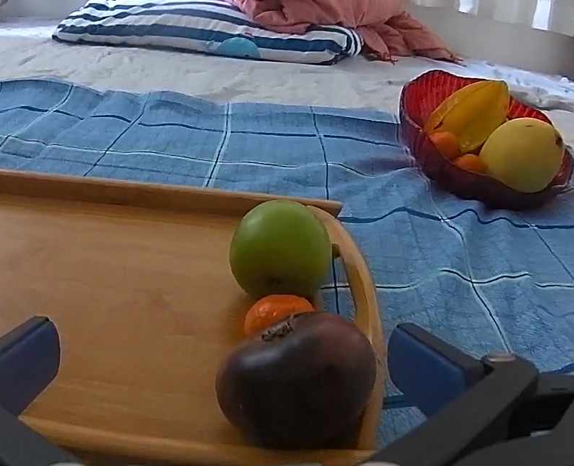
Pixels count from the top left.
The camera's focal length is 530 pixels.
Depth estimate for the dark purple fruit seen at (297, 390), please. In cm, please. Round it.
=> approximately 19 cm
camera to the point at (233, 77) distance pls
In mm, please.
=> approximately 938 mm
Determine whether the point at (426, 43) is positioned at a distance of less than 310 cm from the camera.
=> yes
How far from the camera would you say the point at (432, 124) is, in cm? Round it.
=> approximately 59 cm
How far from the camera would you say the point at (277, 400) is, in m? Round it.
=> approximately 0.19 m
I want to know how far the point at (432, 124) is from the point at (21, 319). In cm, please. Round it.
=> approximately 48 cm
